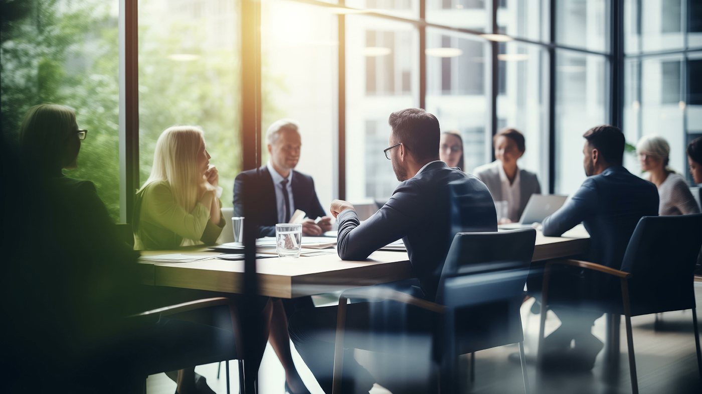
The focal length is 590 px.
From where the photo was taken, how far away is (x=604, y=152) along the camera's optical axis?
120 inches

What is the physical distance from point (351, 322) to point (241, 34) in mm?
1177

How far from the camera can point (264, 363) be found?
324cm

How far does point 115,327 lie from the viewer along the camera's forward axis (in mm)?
1915

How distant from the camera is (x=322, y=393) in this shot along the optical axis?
9.21 ft

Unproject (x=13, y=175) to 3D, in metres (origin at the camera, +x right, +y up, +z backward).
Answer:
(-0.94, 0.06, -1.65)

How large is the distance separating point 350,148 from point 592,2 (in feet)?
12.8

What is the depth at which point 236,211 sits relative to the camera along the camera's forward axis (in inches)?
124

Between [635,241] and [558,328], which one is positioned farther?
[558,328]

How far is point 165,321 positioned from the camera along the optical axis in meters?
2.10

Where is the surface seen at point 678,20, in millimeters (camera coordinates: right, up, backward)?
(3730, 2012, -6707)

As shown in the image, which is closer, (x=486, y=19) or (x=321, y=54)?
(x=486, y=19)

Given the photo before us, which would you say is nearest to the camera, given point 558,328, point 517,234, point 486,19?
point 517,234

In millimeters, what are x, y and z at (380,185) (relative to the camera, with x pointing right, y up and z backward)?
(562, 212, -11281)

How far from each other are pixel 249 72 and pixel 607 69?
598cm

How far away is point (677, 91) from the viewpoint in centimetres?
674

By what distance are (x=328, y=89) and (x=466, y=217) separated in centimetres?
276

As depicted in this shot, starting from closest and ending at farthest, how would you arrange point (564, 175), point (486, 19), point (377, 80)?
1. point (486, 19)
2. point (564, 175)
3. point (377, 80)

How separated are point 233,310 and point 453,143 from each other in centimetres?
273

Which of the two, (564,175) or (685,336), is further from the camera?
(564,175)

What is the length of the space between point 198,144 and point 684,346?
10.7 ft

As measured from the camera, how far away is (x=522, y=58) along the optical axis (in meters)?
6.41

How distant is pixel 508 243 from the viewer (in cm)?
203
